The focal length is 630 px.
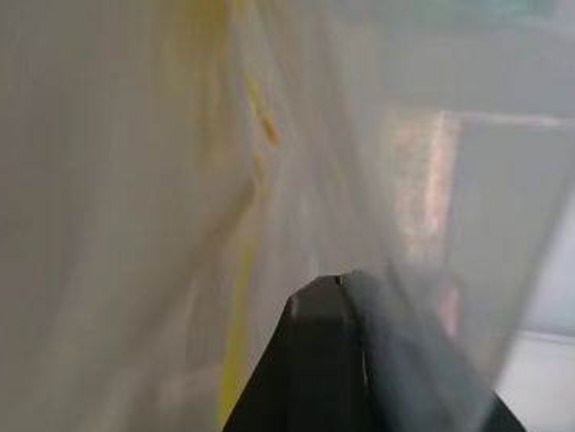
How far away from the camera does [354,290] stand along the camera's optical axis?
85mm

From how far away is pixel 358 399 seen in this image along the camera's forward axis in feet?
0.219

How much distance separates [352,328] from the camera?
0.251 feet

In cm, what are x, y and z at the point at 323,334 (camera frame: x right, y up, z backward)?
(0.4, -1.4, -7.4)

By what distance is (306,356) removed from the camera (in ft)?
0.234

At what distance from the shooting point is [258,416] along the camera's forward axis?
0.068 m

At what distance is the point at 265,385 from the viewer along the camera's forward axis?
7.1 cm

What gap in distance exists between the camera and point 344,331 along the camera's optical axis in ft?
0.244

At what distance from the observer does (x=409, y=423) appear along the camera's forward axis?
0.067 metres

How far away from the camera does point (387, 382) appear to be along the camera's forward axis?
71 mm

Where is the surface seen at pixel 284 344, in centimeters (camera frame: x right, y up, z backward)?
(0.0, -1.6, -7.4)
